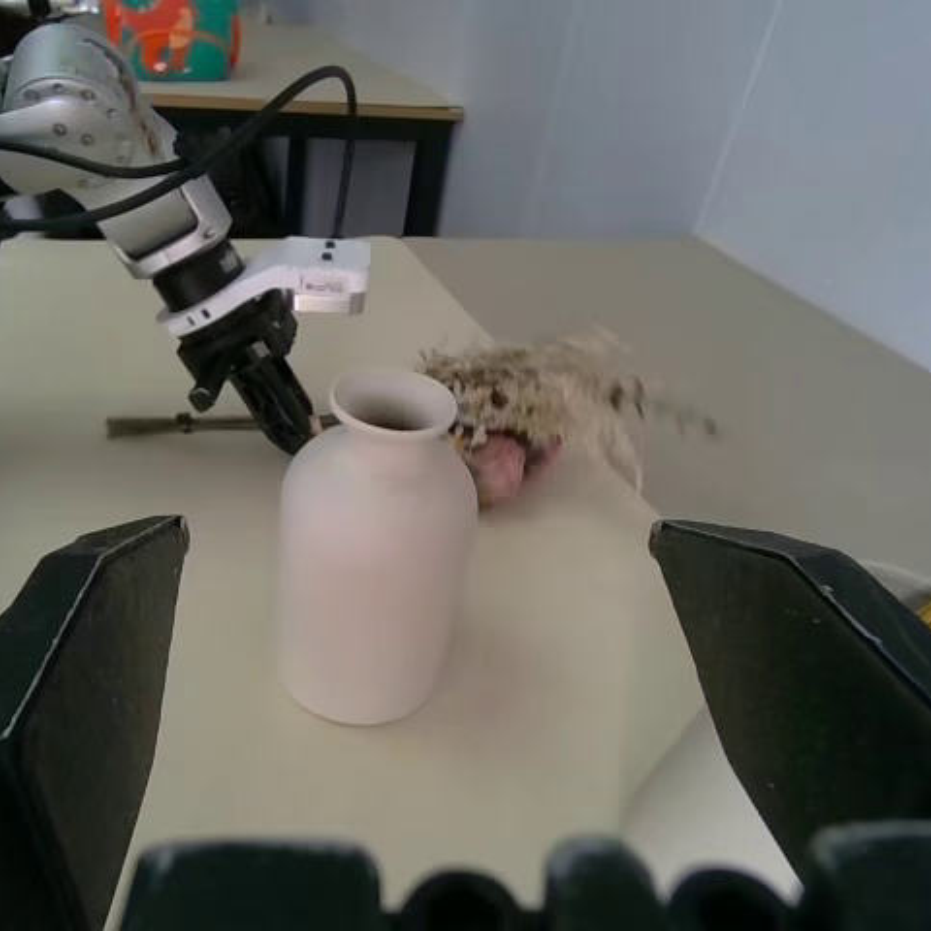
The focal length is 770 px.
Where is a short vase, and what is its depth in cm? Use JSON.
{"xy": [365, 551], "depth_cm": 27.5}
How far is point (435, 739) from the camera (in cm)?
33.2
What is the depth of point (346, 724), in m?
0.332
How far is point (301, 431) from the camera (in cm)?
47.0
